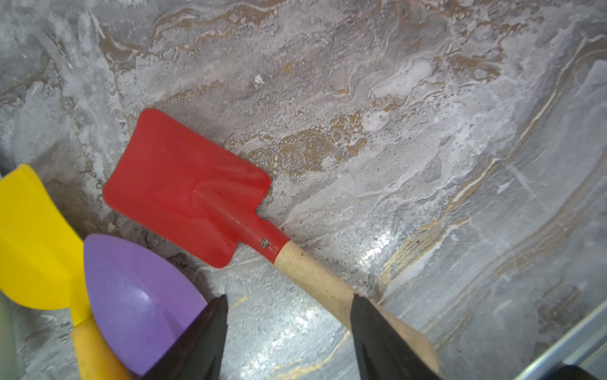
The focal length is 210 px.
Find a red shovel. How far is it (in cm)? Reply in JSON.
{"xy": [180, 185], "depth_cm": 14.1}
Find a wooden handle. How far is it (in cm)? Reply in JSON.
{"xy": [329, 290], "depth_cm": 11.6}
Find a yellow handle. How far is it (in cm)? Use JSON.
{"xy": [100, 366], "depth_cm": 13.9}
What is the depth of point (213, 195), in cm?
14.2
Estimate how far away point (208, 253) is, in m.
0.145
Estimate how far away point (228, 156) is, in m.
0.139
